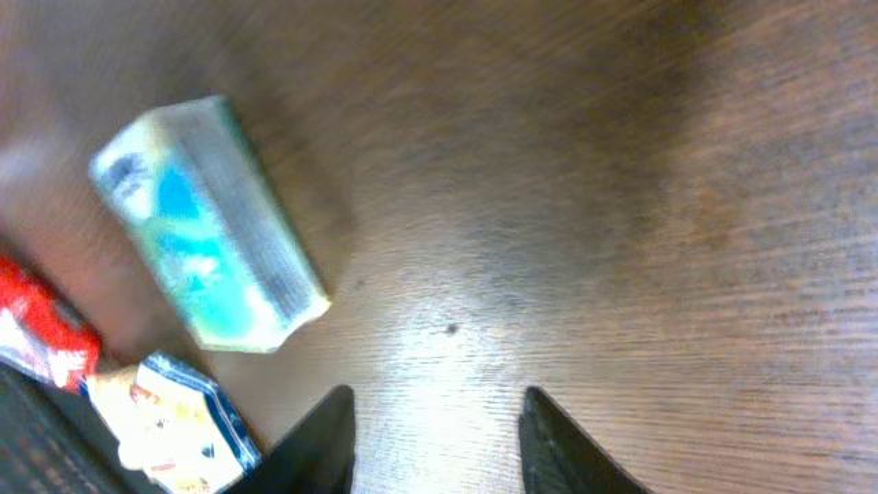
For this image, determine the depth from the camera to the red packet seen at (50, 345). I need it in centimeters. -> 37
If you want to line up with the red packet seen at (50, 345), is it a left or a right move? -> left
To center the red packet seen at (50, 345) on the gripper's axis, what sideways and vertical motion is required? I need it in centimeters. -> left 32, down 16
